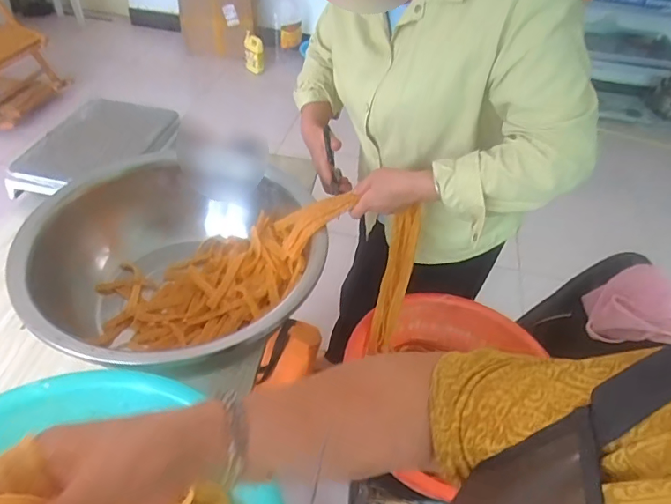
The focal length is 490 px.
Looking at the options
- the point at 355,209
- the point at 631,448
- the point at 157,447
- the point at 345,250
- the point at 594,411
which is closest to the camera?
the point at 631,448

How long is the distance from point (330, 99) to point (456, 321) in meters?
0.557

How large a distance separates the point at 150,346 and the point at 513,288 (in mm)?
1714

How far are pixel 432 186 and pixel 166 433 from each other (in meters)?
0.529

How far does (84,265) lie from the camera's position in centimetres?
79.8

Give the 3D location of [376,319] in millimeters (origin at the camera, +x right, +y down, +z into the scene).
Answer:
(81, 131, 968)

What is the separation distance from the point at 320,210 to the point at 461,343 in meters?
0.545

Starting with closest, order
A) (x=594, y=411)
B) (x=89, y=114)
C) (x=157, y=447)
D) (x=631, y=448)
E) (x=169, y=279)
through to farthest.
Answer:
1. (x=631, y=448)
2. (x=594, y=411)
3. (x=157, y=447)
4. (x=169, y=279)
5. (x=89, y=114)

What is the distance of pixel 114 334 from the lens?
0.811 meters

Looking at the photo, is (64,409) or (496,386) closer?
(496,386)

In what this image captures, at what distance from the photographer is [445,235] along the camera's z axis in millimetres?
907

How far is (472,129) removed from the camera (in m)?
0.753

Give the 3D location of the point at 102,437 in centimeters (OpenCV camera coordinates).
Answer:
(-13.6, 10.8, 28.8)

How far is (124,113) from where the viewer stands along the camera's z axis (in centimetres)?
111.1

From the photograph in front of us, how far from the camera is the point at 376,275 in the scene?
138.4 cm

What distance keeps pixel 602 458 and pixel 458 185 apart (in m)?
0.483

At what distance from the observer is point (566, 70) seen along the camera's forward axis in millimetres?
630

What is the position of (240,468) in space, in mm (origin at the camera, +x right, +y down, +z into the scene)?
(-63, 143, 329)

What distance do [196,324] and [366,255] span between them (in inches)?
24.91

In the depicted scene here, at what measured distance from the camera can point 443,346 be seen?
1152mm

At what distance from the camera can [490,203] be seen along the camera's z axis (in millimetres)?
692

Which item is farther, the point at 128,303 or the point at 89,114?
the point at 89,114

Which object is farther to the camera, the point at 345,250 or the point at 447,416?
the point at 345,250
